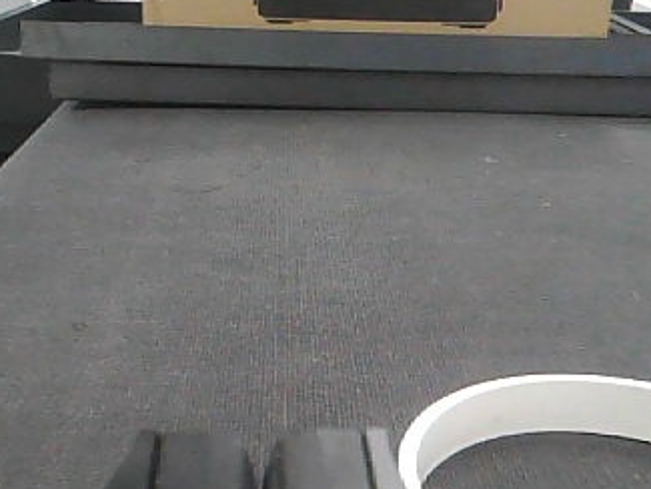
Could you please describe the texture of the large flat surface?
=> It has a fine, ribbed or woven-looking texture with a few small specks on it.
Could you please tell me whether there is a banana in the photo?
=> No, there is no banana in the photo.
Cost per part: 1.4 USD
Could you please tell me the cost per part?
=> 1.4 USD
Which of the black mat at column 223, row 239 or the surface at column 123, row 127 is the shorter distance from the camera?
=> the black mat at column 223, row 239
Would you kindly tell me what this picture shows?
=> The picture shows a dark grey textured surface with a curved white band at the lower right, dark gripper fingers at the bottom edge, and a brown, cardboard-like object with a black area at the top.
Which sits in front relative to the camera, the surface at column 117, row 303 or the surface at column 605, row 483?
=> the surface at column 605, row 483
